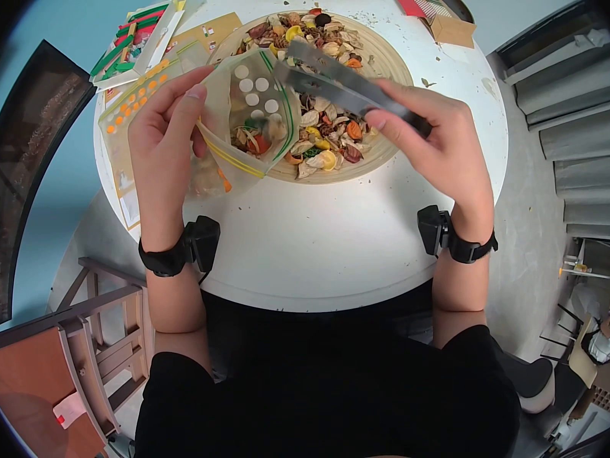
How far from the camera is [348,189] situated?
1.035ft

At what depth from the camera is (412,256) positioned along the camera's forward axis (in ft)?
1.075

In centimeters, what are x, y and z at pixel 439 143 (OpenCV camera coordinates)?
(10.9, -7.0, 15.8)

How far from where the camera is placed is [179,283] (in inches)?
10.05

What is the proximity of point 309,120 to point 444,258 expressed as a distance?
9.90 inches

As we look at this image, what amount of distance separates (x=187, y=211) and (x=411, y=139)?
277 mm

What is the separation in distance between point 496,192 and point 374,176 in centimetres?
27.9

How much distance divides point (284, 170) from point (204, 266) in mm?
147

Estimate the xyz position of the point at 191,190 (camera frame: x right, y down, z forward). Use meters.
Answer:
(-0.134, -0.046, 0.250)

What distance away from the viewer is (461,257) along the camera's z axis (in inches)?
8.97

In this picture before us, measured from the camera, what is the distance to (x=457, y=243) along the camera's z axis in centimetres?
22.5

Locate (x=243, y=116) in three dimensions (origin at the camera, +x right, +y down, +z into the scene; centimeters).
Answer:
(-7.5, -13.6, 25.3)

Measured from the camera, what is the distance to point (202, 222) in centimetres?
23.0

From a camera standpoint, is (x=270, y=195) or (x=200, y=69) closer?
(x=200, y=69)

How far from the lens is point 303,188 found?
1.005 feet

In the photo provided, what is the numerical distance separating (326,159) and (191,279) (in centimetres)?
22.3

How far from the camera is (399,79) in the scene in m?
0.275

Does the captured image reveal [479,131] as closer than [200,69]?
No

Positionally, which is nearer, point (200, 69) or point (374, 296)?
point (200, 69)

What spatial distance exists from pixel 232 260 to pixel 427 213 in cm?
25.4

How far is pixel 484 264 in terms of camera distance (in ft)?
0.756
